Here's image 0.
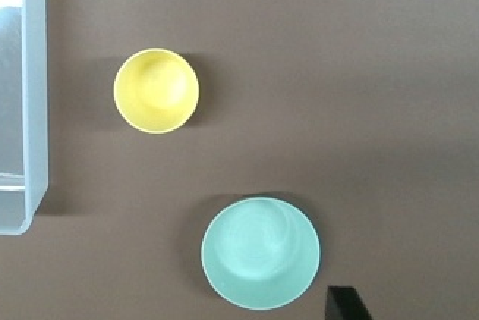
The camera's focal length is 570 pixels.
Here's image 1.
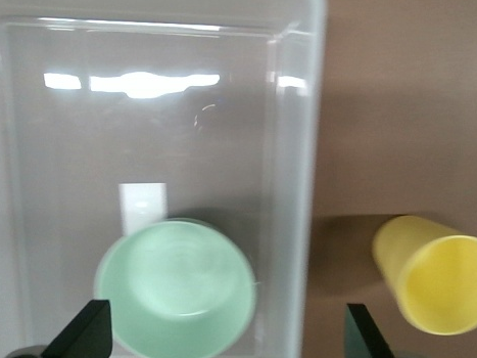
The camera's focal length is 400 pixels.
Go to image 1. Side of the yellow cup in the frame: right.
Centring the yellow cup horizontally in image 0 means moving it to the right.
